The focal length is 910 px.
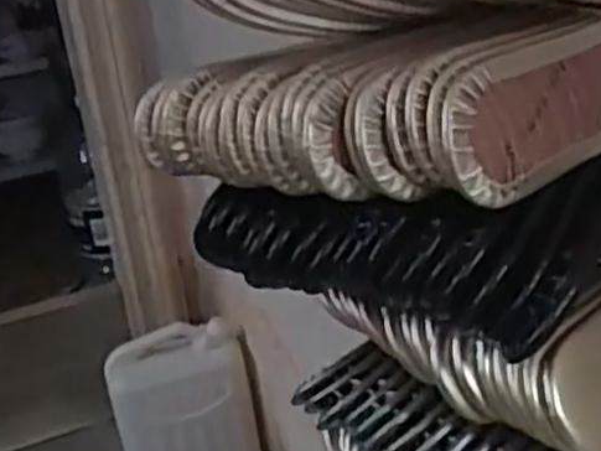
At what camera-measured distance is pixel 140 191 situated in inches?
79.50

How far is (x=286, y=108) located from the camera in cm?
36.6

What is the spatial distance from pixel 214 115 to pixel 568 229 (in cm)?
16.3

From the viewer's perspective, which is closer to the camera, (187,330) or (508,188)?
(508,188)

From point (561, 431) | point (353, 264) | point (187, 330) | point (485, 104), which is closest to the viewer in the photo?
point (485, 104)

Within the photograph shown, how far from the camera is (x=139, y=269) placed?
7.287ft

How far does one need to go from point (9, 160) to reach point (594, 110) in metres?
2.573

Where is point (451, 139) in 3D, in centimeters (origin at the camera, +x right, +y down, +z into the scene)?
(5.3, -3.0, 31.4)

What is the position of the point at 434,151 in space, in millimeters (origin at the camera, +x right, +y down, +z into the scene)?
(48, -27, 324)

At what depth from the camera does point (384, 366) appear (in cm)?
49.4

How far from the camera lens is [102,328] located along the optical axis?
2.041 metres

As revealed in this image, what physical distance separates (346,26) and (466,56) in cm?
11.1

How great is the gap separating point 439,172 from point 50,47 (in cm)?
247.4

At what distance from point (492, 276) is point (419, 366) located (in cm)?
12.4

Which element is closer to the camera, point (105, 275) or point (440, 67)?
point (440, 67)

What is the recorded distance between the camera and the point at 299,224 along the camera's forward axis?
43.0cm

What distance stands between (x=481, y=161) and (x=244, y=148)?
0.367ft

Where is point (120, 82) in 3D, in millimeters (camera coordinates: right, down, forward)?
(-371, -300, 1953)

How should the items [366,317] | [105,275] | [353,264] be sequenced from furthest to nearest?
[105,275], [366,317], [353,264]

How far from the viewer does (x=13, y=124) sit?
2717 mm

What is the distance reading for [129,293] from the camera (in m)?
2.290

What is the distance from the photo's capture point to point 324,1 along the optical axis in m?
0.403
